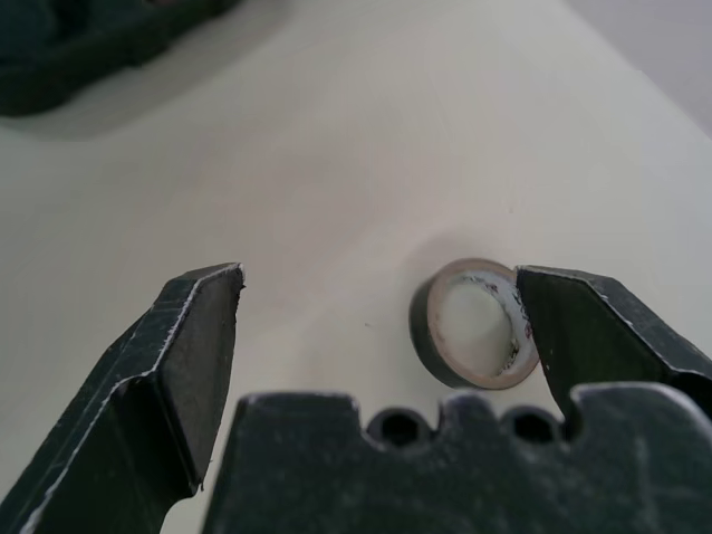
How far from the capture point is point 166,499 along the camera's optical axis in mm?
63

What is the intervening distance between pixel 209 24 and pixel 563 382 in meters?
0.216

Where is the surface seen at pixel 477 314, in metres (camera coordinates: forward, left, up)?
(0.186, -0.051, -0.020)

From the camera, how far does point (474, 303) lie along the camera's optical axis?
187 mm

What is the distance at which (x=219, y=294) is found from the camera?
84mm

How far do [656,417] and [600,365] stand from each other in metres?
0.023

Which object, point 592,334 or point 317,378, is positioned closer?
point 592,334

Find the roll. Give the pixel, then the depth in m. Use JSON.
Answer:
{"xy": [471, 323], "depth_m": 0.184}

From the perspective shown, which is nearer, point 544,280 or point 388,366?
point 544,280

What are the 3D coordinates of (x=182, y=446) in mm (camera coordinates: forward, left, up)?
(62, 25, -26)

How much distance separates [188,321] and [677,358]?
0.230ft

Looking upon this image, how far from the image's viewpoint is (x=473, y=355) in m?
0.179

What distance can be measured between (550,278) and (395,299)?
0.104 metres

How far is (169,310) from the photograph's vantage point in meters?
0.068

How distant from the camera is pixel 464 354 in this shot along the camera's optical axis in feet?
0.585

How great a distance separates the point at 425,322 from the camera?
0.175 metres

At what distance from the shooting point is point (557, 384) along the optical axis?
0.279ft

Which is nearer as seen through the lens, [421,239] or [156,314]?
[156,314]
